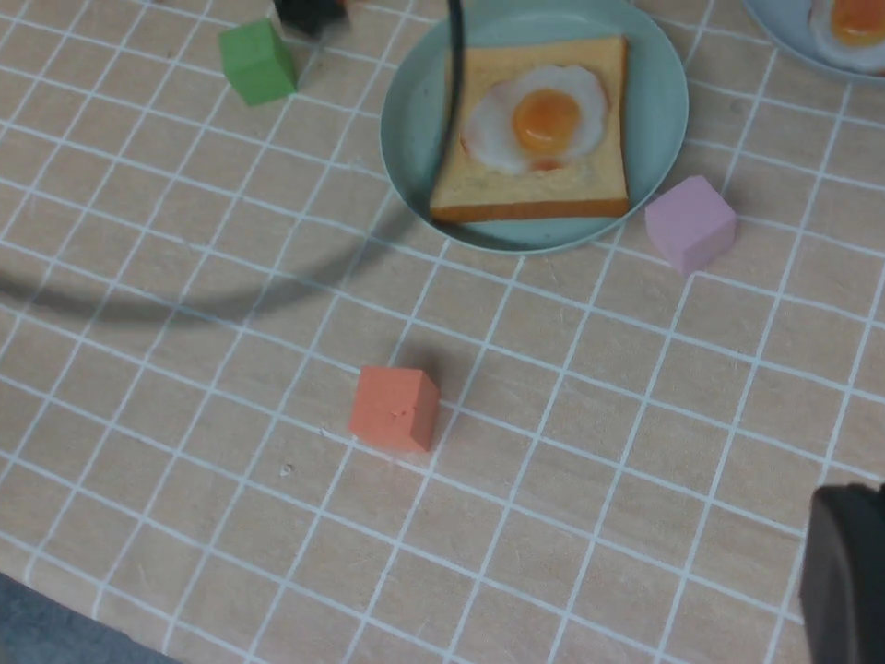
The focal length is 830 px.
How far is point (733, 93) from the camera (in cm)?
50.3
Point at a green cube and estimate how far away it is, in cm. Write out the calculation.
Position in the image: (257, 58)
Edge pixels: (224, 74), (288, 52)
Size in the image = sqrt((288 - 224)^2 + (74 - 52)^2) = 68 px
True size: about 4.3 cm
Distance = focal length * true size / size in the image = 830 * 4.3 / 68 = 52.5 cm
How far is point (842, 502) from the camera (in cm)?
10.3
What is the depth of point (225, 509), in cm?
46.6
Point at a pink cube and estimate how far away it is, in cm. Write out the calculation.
Position in the image: (691, 219)
Edge pixels: (658, 249), (724, 200)
Size in the image = sqrt((724 - 658)^2 + (249 - 200)^2) = 82 px
True size: about 4.3 cm
Distance = focal length * true size / size in the image = 830 * 4.3 / 82 = 43.5 cm
